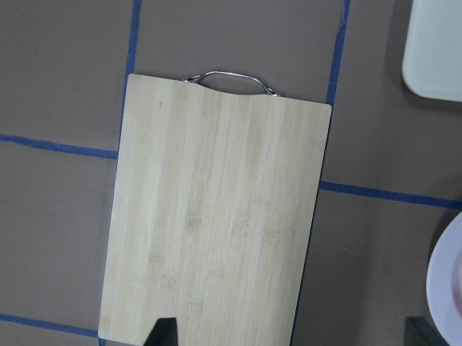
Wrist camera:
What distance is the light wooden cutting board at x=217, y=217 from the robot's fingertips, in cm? Approximately 30.2cm.
